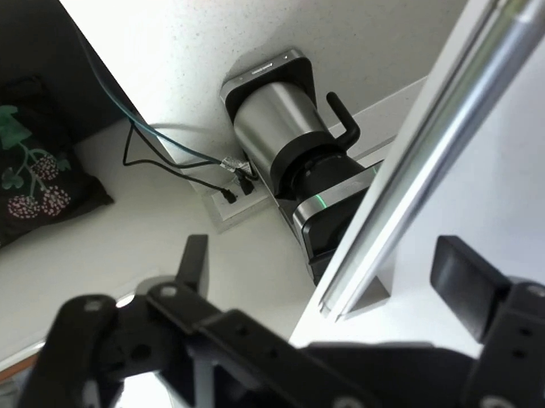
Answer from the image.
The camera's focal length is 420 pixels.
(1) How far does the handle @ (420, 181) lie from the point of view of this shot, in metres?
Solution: 0.147
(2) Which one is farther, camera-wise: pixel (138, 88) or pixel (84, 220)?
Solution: pixel (84, 220)
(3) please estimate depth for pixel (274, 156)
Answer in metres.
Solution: 0.683
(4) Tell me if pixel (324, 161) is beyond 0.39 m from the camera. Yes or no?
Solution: yes
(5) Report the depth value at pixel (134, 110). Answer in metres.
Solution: 1.089
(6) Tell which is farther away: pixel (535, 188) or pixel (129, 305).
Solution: pixel (535, 188)
